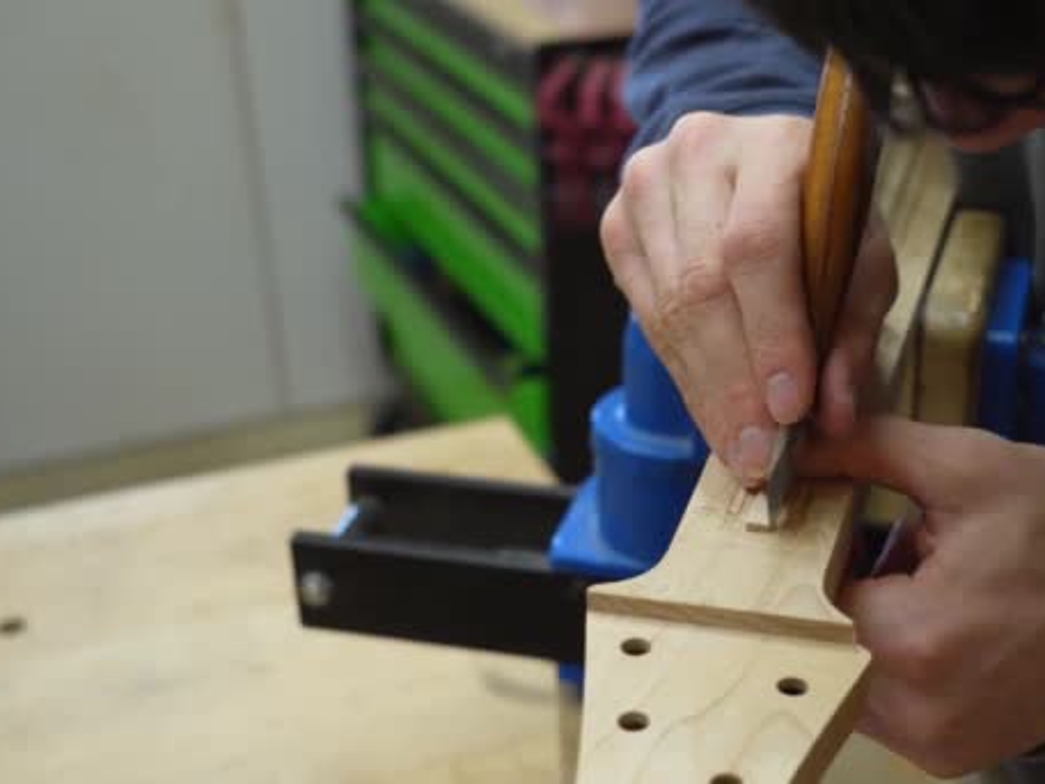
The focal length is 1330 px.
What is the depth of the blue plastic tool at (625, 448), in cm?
60.8
